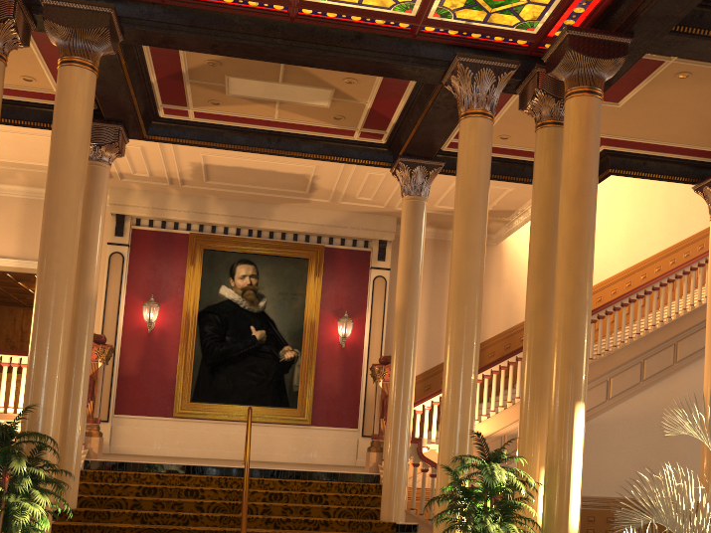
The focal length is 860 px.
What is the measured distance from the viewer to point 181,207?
16.3 metres

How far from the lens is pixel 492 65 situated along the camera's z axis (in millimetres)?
8982

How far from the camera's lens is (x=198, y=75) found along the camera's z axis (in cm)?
1074

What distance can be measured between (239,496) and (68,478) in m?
2.21

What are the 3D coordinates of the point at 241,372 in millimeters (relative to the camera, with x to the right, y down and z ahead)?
(-2094, 1990, 16182)

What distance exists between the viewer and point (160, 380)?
16.0 metres

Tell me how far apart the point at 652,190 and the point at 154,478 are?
12003 mm

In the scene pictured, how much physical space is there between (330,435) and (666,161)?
7.76 m

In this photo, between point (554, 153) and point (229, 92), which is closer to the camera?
point (554, 153)

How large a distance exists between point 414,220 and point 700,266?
5.24 meters

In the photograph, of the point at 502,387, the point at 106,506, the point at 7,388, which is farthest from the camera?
the point at 7,388

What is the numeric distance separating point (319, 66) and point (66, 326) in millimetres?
3750

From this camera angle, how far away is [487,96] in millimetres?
9032

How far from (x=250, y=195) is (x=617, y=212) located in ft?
25.1

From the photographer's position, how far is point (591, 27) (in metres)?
8.77

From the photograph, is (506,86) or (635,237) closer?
(506,86)

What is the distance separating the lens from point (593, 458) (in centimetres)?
1316

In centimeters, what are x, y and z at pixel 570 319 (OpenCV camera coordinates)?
(199, 49, 787)

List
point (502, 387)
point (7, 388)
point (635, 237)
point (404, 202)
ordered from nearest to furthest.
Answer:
point (404, 202)
point (502, 387)
point (635, 237)
point (7, 388)

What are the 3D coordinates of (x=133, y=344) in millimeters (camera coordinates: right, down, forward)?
(-4032, 1452, 16047)

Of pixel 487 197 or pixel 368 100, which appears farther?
pixel 368 100

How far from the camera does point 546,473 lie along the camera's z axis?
7704 mm

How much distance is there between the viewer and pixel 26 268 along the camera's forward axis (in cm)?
1640
